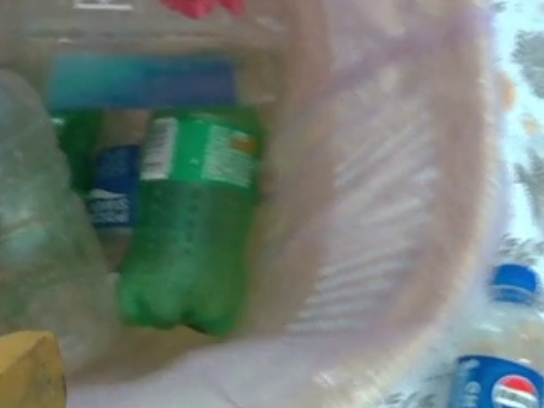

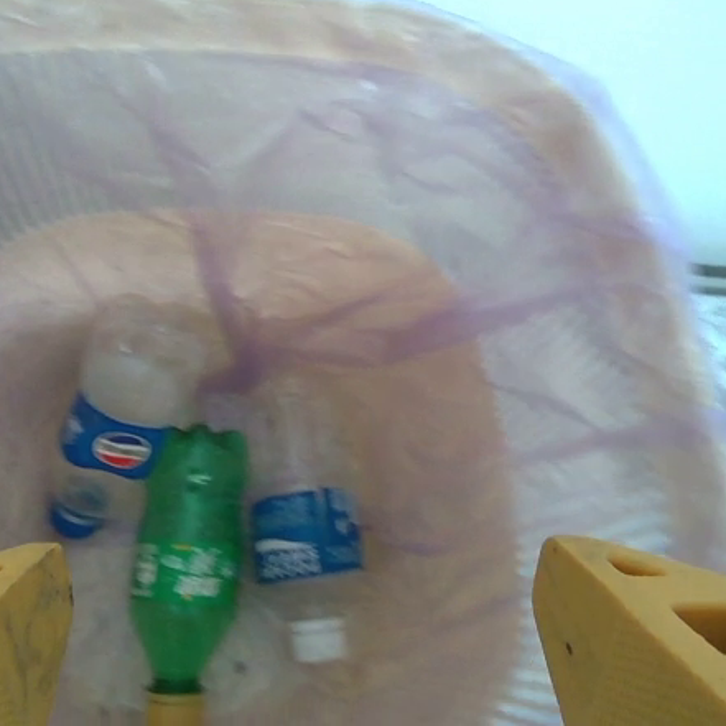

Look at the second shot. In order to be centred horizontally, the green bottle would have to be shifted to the right.
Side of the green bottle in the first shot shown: left.
